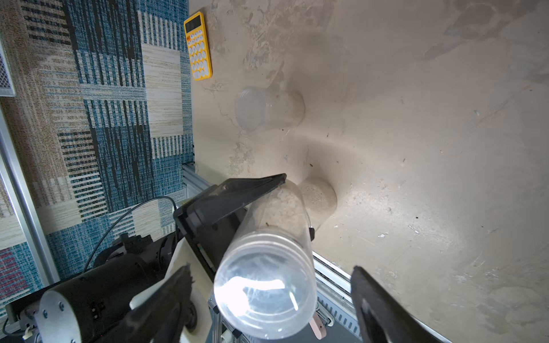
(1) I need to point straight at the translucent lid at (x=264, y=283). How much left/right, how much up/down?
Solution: Left by 0.4 centimetres, then down by 0.5 centimetres.
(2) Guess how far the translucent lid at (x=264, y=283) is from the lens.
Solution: About 9.9 centimetres.
